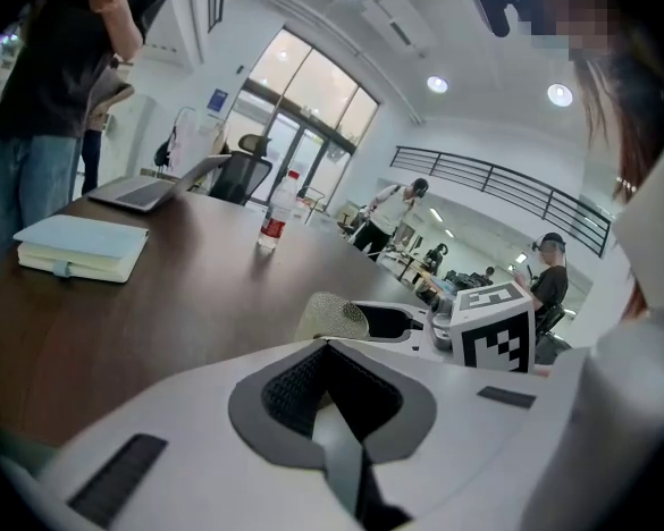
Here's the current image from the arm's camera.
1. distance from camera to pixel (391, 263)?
448.3 cm
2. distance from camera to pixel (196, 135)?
206.7 cm
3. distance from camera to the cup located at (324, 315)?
19.2 cm
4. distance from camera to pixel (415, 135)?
426.5 cm
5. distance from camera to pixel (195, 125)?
195.5 cm
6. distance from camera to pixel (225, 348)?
18.2 cm
